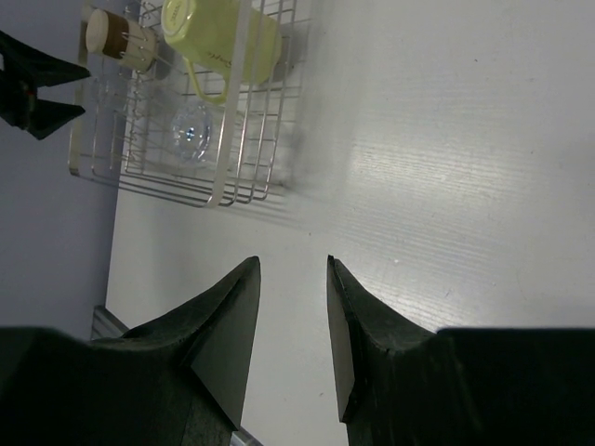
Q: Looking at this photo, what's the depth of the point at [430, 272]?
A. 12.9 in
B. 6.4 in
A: A
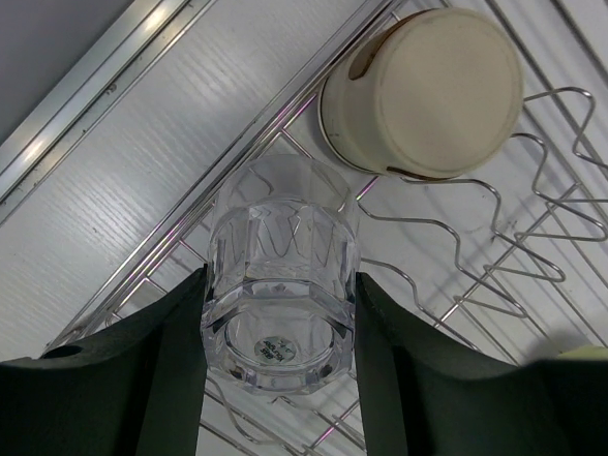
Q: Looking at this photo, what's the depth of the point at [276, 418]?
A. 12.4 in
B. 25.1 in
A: A
